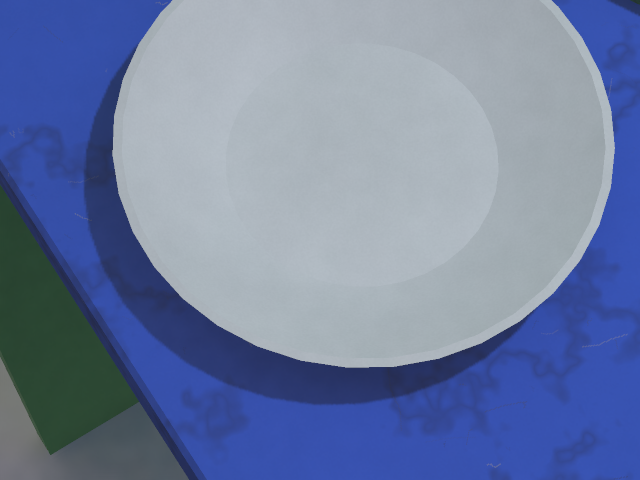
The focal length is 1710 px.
The distance between the camera and the plate at (363, 168) comes out to 0.572 m.
In this image, the depth of the surface at (393, 28) is roughly 0.592 m.
Given the surface at (478, 62) and the surface at (62, 365), the farther one from the lens is the surface at (62, 365).
The vector from the surface at (301, 57) to the plate at (363, 168) has a length of 0.048 m.
From where the picture was taken, the surface at (338, 394) is about 0.544 m away.
In camera coordinates, the surface at (633, 88) has a depth of 0.590 m.
The distance between the lens and the surface at (301, 57) is 0.590 m.
